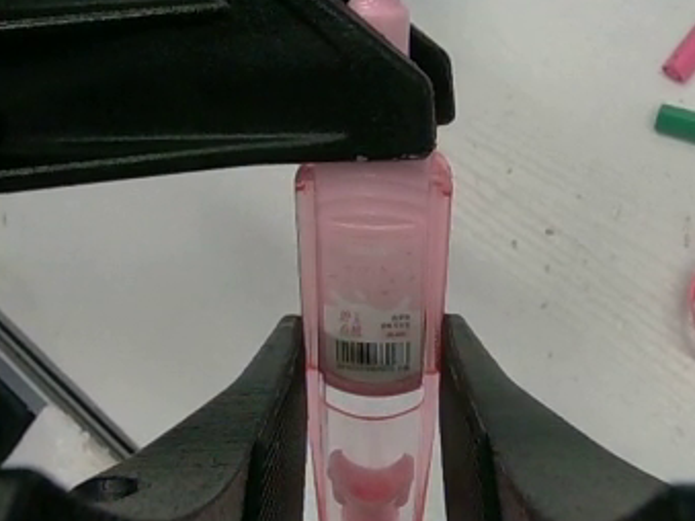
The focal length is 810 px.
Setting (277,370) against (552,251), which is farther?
(552,251)

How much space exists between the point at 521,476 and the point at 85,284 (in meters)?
0.363

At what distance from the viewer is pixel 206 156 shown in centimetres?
12.0

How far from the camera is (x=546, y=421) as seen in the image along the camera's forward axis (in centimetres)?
9.6

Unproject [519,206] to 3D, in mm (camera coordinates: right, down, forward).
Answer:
(75, -24, 349)

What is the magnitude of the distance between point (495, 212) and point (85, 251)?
208 millimetres

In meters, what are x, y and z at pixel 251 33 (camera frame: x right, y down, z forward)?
(-0.014, -0.032, 0.113)

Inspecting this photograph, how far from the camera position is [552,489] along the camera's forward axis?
74 millimetres

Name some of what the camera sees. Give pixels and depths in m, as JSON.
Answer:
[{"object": "translucent pink highlighter", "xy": [372, 257], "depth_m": 0.125}]

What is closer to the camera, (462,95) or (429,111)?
(429,111)

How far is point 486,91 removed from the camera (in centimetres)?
36.7

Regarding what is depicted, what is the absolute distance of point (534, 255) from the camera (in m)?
0.343

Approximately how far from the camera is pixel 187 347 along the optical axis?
383mm

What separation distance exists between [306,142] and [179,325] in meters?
0.284

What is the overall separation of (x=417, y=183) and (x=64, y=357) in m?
0.325

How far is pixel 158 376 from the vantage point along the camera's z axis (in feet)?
1.262

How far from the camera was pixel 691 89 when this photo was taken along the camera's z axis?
33.7cm
